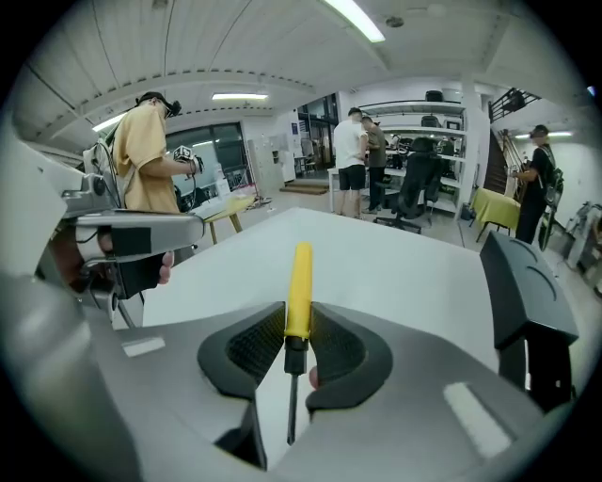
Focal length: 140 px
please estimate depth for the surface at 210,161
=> 359.5 cm
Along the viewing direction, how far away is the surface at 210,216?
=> 89.7 cm
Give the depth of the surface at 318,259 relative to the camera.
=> 30.6 cm
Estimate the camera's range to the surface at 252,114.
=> 357.6 cm
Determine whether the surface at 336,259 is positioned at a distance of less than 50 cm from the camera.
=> yep
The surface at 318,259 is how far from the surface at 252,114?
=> 542.4 cm
